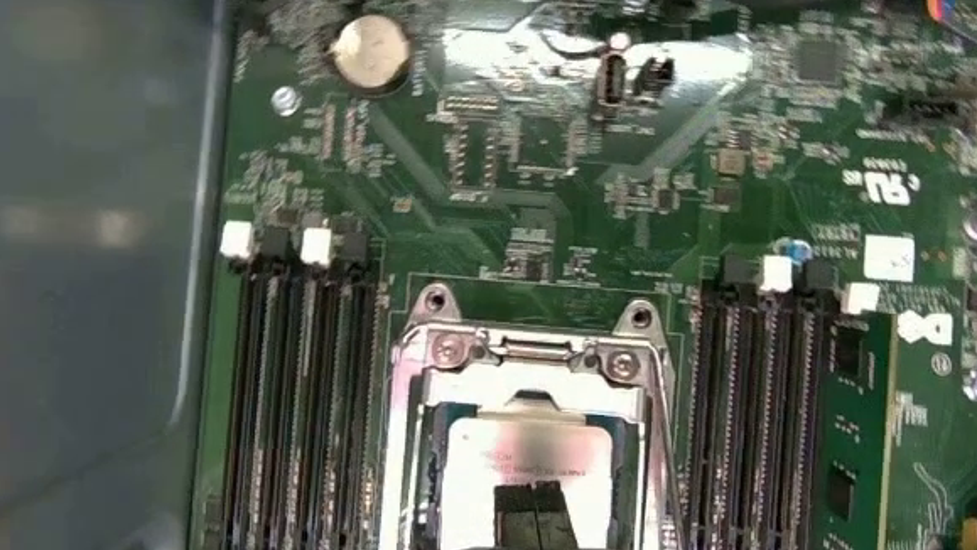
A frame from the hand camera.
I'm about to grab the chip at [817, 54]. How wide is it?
1.3 centimeters
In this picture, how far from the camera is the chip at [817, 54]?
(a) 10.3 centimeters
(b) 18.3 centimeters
b
